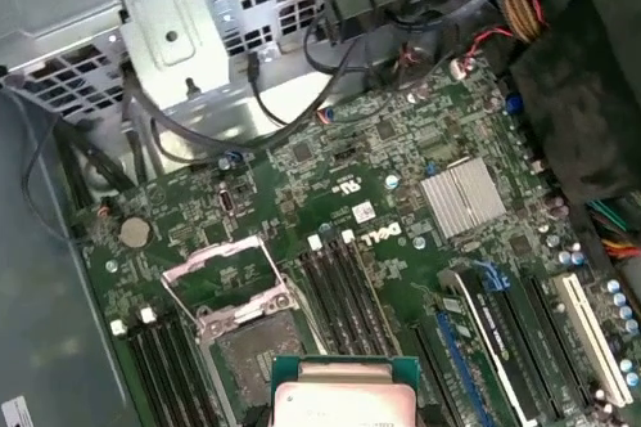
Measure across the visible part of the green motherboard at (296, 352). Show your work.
Actual span ≈ 30.4 cm
Edges: (139, 412), (583, 245)
Span in pixels = sqrt((583 - 139)^2 + (412 - 245)^2) = 474 px
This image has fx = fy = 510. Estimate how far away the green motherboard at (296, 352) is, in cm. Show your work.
Depth = focal length * actual span / span in pixels = 510 * 30.4 / 474 = 32.7 cm
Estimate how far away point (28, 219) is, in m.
0.298
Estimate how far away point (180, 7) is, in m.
0.272
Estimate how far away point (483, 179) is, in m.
0.332
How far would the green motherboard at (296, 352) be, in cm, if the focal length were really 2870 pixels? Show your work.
Depth = focal length * actual span / span in pixels = 2870 * 30.4 / 474 = 184.1 cm
